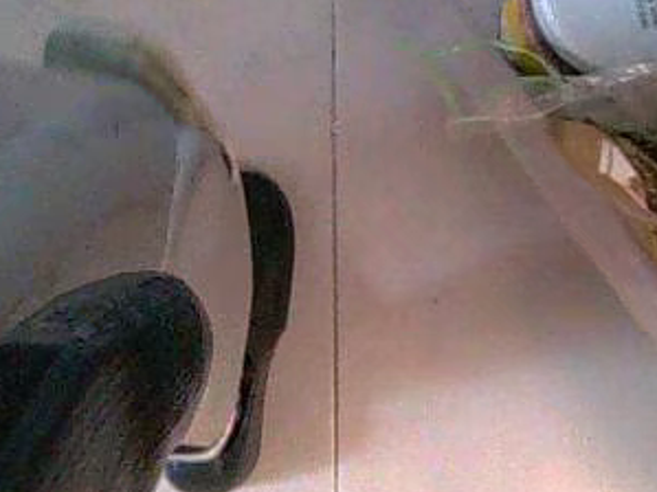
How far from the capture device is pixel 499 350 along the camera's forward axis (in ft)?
1.904

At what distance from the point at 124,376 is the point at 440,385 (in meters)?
0.516

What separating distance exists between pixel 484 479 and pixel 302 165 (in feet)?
0.778

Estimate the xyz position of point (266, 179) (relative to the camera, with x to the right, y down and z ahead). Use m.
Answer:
(-0.037, -0.042, 0.567)

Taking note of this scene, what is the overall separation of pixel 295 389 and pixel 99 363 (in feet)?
1.687

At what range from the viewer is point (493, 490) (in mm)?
577

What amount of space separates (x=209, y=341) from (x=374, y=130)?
1.584 feet

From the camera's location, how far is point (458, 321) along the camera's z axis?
0.583 m

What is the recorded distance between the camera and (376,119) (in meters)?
0.581

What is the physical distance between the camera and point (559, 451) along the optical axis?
1.885 feet

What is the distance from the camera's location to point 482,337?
581 mm

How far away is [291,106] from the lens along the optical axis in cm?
58.5

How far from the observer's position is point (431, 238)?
583 mm

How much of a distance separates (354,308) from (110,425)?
50.8 cm

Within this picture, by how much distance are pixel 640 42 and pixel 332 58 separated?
29.1 cm

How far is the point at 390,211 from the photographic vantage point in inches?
23.01

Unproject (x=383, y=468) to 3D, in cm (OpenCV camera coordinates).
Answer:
(3.7, 14.5, 58.3)

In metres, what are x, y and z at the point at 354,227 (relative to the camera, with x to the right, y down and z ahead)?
(0.018, -0.012, 0.585)
